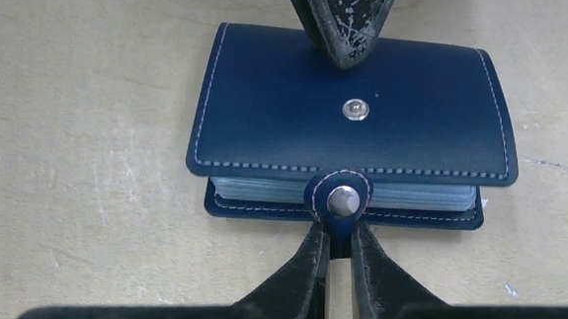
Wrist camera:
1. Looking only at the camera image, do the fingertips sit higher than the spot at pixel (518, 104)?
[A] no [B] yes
[A]
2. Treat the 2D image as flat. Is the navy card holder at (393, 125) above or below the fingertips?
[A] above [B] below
[A]
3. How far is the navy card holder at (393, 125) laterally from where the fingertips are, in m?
0.018 meters to the right.
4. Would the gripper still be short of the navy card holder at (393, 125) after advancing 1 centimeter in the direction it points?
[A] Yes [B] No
[A]
